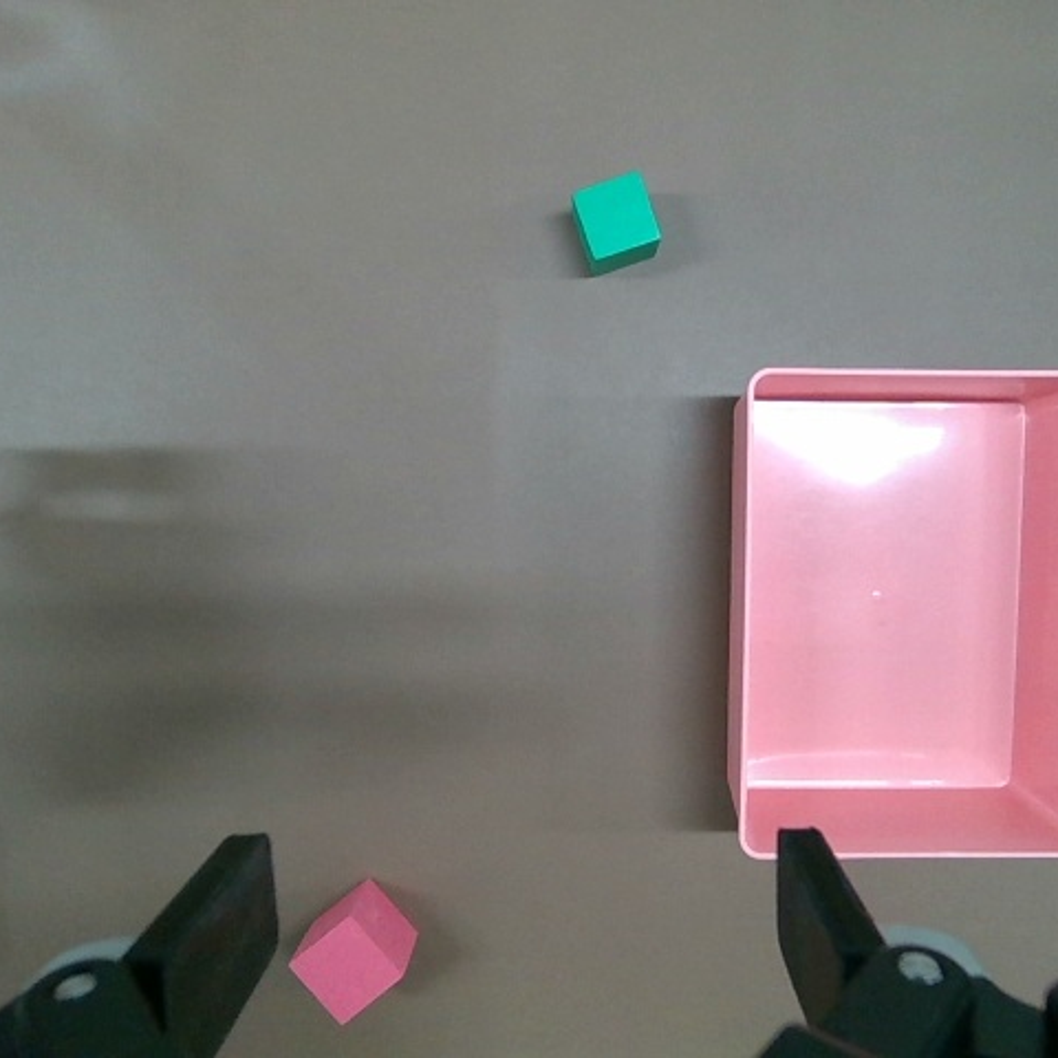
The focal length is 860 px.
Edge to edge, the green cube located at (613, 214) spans 0.053 m.
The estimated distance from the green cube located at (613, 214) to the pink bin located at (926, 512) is 0.320 m.
